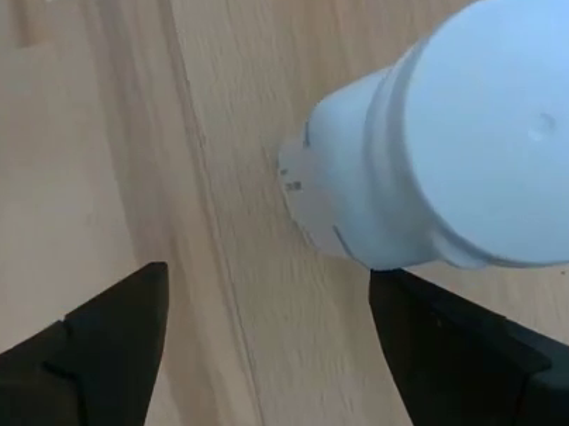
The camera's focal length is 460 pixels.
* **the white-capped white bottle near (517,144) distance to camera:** 6.9 centimetres
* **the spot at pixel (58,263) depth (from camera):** 27.3 centimetres
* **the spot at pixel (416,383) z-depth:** 9.0 centimetres
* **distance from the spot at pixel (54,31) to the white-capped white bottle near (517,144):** 29.1 centimetres
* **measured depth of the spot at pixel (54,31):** 27.3 centimetres
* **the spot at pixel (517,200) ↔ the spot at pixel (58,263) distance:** 27.1 centimetres
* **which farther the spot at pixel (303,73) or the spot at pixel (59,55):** the spot at pixel (59,55)
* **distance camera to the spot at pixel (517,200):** 6.8 centimetres
